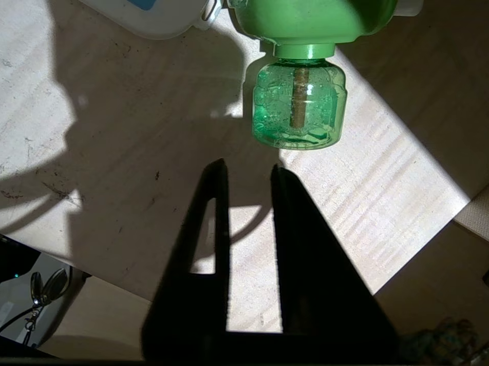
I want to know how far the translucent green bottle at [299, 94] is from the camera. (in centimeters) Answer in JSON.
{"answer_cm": 14.5}

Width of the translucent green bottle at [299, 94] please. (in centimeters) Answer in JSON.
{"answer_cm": 4.1}

